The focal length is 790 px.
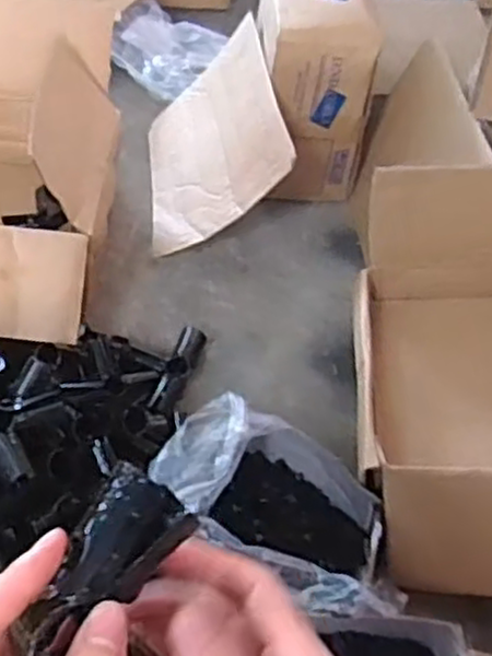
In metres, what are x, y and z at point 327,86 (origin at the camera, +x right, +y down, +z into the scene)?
(0.109, -0.327, 1.068)

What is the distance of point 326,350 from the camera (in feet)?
3.476

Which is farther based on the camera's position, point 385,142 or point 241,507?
point 385,142

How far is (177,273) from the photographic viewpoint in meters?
1.113

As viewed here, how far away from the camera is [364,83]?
106.7 centimetres

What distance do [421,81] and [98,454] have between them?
0.700 metres

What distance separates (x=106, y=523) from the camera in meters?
0.301

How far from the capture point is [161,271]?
110.7cm

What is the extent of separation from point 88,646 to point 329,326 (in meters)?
0.826

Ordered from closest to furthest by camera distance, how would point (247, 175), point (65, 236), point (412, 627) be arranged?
point (412, 627) → point (65, 236) → point (247, 175)

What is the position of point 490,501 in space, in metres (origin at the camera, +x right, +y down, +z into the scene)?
(0.250, 0.178, 0.872)

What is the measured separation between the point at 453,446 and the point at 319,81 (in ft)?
1.650

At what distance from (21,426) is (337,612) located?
1.083 feet

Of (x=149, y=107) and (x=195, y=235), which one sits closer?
(x=195, y=235)

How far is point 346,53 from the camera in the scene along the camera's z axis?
103.2 centimetres

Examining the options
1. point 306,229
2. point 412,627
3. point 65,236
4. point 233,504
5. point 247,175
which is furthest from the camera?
point 306,229

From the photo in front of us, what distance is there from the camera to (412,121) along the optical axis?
113.4 cm

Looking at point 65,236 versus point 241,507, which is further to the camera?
point 65,236

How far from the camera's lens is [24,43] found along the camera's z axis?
1078 mm

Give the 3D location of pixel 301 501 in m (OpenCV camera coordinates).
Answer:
(0.055, 0.180, 0.853)

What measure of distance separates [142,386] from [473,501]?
0.380m

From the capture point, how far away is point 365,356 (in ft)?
2.937

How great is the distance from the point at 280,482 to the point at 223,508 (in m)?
0.073
